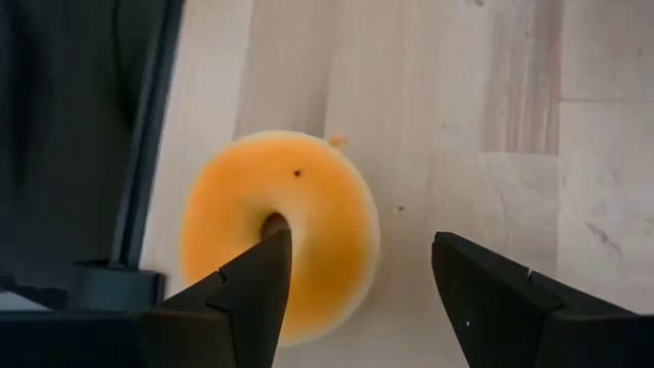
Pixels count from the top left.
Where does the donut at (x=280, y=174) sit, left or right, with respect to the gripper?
Left
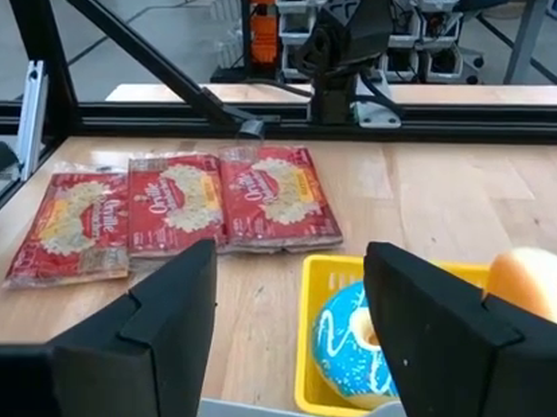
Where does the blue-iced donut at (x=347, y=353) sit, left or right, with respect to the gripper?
Right
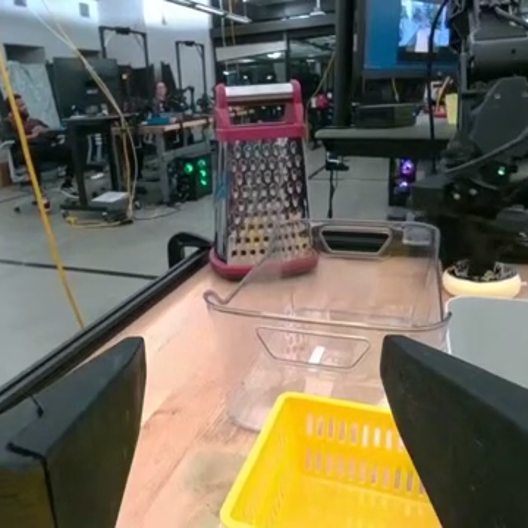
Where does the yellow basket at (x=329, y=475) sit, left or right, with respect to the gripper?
Right
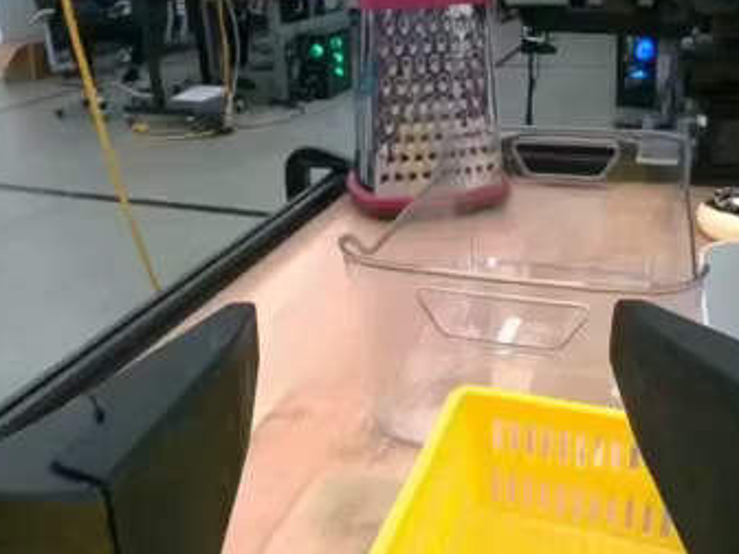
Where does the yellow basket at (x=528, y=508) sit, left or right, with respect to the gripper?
Right
